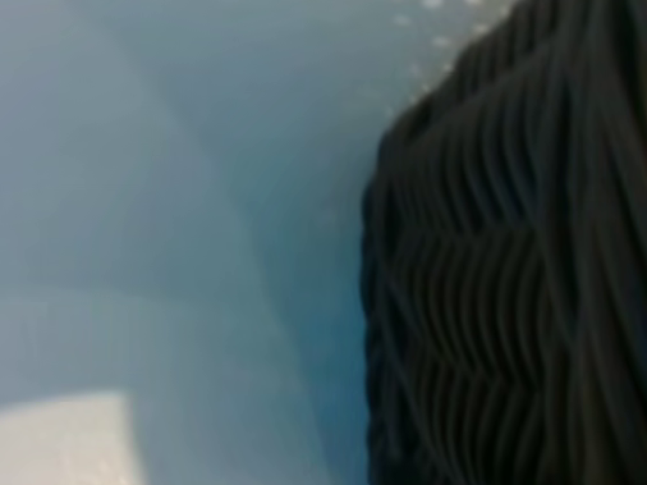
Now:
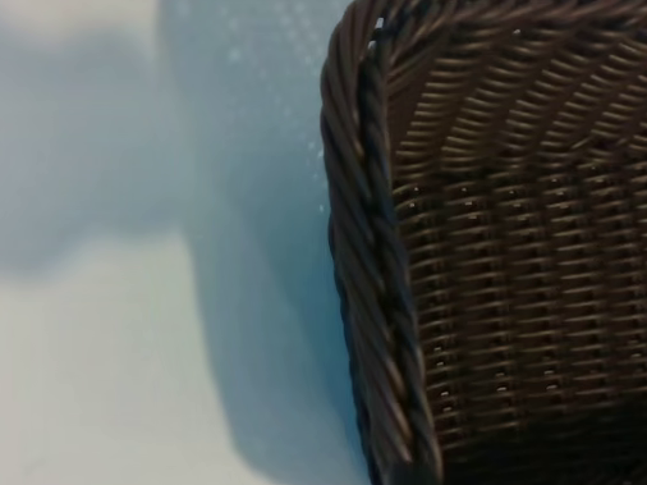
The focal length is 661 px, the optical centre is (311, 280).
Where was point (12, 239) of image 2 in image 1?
out of view
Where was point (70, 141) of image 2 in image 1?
out of view
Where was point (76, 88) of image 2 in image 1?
out of view
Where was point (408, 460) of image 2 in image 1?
on the gripper
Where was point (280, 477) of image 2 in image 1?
out of view
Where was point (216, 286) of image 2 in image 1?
out of view
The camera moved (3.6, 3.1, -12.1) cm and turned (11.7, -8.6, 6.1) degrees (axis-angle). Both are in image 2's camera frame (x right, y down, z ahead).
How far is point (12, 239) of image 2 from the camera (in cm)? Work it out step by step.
In image 1: out of view, so can't triangulate
Depth: about 11.5 cm
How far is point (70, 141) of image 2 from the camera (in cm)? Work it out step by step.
In image 1: out of view, so can't triangulate
Depth: about 11.9 cm
